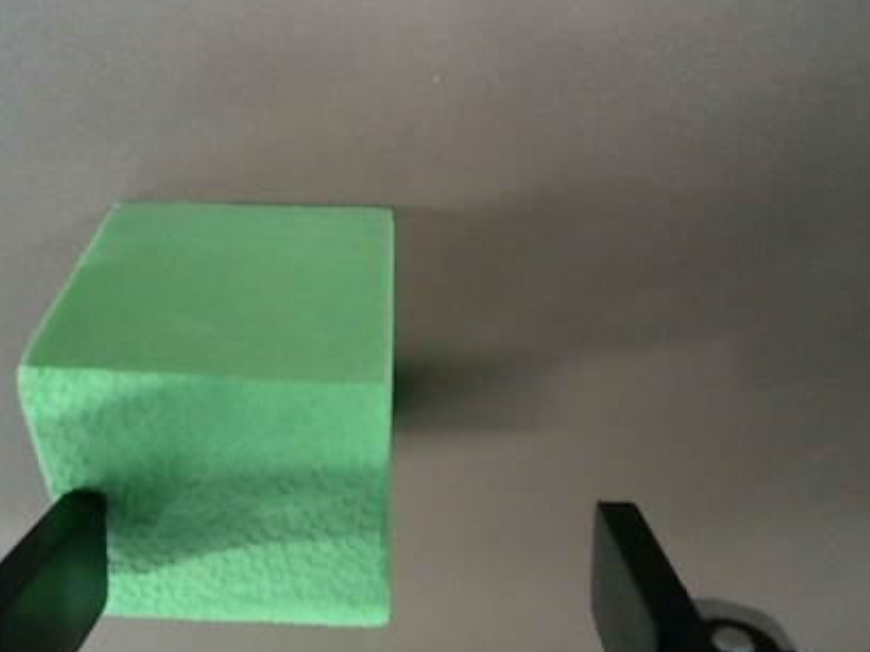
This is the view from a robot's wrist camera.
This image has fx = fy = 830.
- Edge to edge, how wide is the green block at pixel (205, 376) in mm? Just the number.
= 59
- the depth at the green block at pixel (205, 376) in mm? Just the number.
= 129
